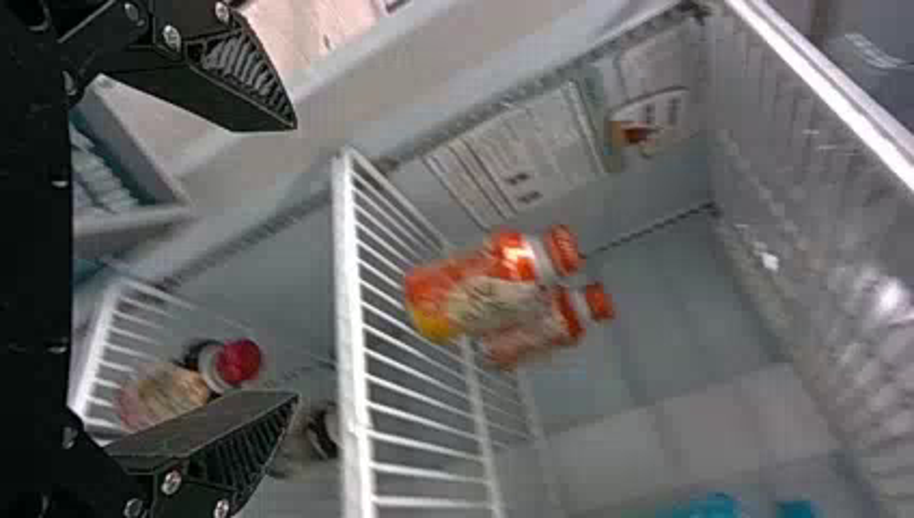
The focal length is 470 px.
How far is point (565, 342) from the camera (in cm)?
43.2
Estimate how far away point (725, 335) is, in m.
0.51
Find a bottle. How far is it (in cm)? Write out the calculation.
Position in the image: (475, 292)
Edges: (411, 318), (576, 248)
Size in pixels = sqrt((576 - 411)^2 + (318 - 248)^2) = 179 px
Physical size: about 12.9 cm
Depth = focal length * physical size / size in pixels = 470 * 12.9 / 179 = 33.9 cm
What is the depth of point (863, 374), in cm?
33.3
